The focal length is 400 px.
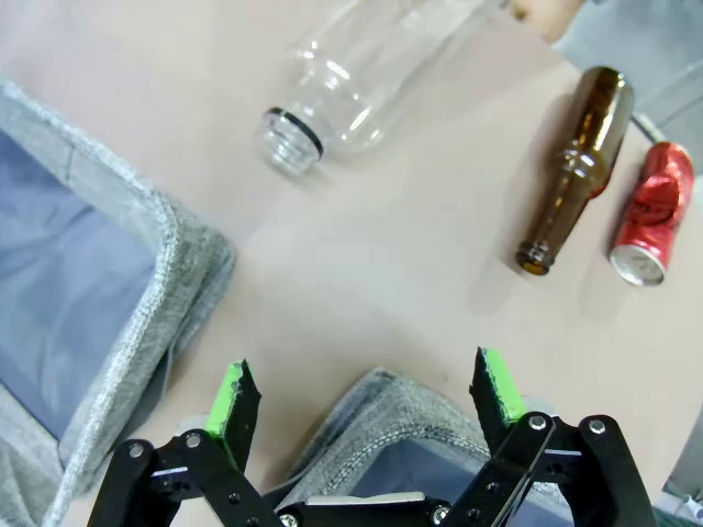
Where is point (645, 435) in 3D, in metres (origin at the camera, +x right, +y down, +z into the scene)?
(0.266, 0.149, 0.272)

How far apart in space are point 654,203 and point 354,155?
0.244 meters

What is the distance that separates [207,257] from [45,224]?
14.9 cm

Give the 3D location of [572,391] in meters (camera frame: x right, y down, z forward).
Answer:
(0.170, 0.092, 0.266)

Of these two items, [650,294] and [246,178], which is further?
[650,294]

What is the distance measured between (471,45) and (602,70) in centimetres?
11.4

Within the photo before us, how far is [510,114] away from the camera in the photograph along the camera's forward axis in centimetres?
28.4

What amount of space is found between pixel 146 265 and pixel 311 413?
0.461ft

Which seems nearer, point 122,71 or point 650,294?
point 122,71

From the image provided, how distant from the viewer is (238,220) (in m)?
0.250

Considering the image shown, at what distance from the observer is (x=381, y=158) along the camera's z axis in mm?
266

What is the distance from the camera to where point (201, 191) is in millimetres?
249

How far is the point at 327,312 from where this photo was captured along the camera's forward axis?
25.1 cm

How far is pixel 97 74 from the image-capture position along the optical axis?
247 millimetres

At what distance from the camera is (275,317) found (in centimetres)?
24.7

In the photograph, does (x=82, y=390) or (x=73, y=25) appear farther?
(x=73, y=25)

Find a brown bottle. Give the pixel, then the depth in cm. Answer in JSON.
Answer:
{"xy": [577, 154], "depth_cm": 24.4}

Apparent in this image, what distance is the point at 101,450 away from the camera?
165mm
